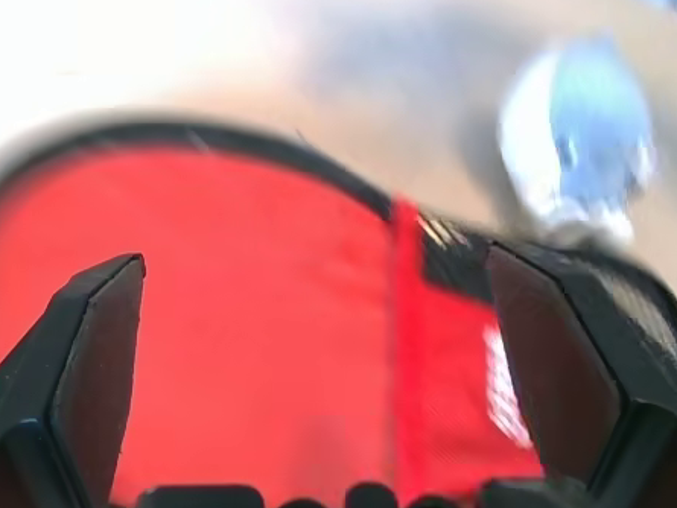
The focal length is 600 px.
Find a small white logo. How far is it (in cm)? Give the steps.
Pixel: (504, 405)
Edges: (484, 337), (514, 441)
Size in the image = sqrt((514 - 484)^2 + (441 - 337)^2) = 108 px
True size ≈ 3.7 cm
Distance from the camera = focal length * true size / size in the image = 600 * 3.7 / 108 = 20.6 cm
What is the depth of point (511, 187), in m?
0.297
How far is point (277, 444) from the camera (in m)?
0.170
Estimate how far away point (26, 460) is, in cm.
7.2
